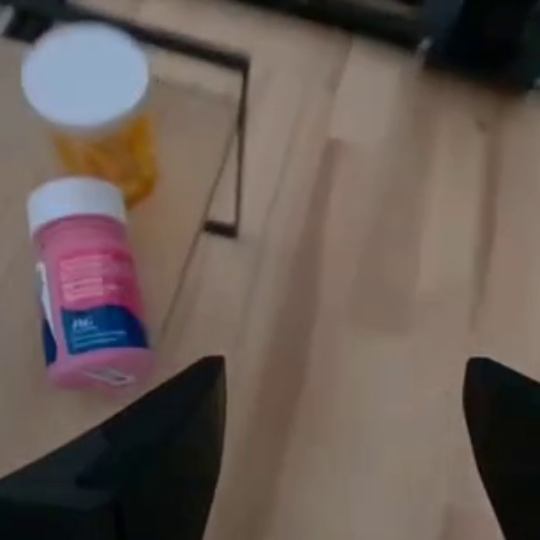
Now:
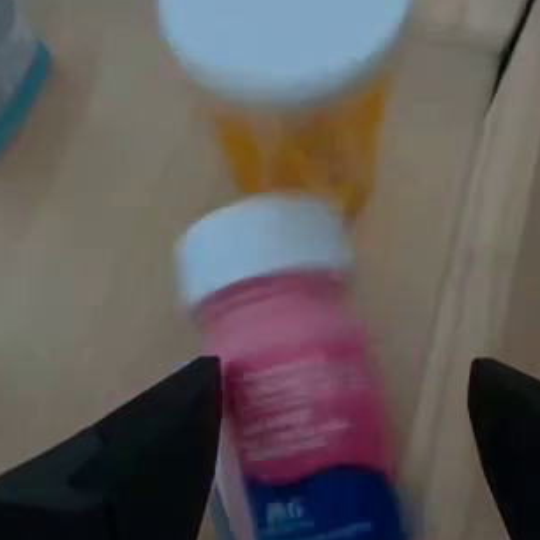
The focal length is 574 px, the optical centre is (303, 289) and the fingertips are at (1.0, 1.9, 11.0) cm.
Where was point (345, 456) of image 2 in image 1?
[115, 301]
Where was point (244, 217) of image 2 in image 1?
[65, 185]
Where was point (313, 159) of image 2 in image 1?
[107, 162]
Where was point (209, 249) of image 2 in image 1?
[46, 200]
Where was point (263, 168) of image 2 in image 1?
[80, 164]
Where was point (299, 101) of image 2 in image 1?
[93, 130]
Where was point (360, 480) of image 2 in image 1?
[121, 312]
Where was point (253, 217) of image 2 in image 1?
[71, 185]
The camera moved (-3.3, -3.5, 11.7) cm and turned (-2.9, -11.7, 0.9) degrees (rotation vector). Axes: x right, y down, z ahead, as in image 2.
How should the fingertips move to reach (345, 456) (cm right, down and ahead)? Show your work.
In image 1: (115, 301)
Lens distortion: small
With the camera's turn undone = (115, 301) rotated by (2.9, 11.7, -0.9) degrees = (238, 274)
Shift in y = 274 − 456 = -182 px
Pixels from centre = 274 − 289 = -15 px
Depth = (focal length × move down − pixels from centre × move ahead) ÷ shift = (574 × (-3.5) − (-15) × 11.7) ÷ (-182) = (-2009 − (-175.5)) ÷ (-182) = -1833.5 ÷ (-182) = 10.1 cm
Right of the camera = (x − centre x) × depth ÷ focal length = (345 − 303) × 10.1 ÷ 574 = 0.7 cm
Down from the camera = (y − centre y) × depth ÷ focal length = (456 − 289) × 10.1 ÷ 574 = 2.9 cm
From the fingertips = (right, down, depth) − fingertips = (0.7, 2.9, 10.1) − (1.0, 1.9, 11.0) = (-0.3, 1.0, -0.9) cm
Between the fingers? yes
